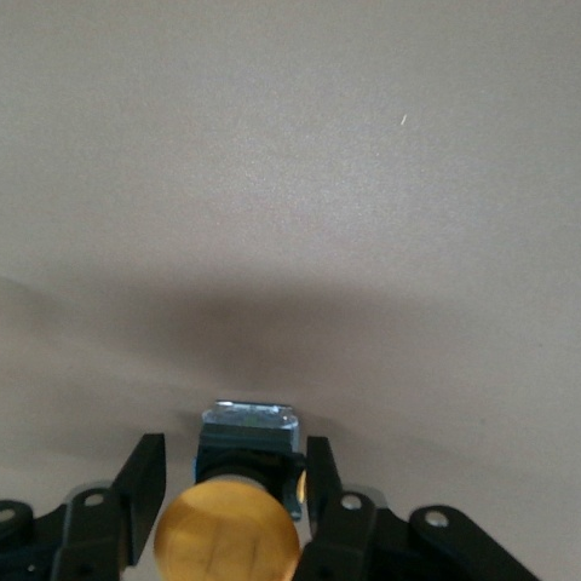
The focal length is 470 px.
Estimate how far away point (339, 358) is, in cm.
19.1
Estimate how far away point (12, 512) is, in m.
0.109
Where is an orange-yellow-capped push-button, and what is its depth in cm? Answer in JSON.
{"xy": [225, 531], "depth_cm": 12.1}
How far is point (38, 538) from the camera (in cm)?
10.9
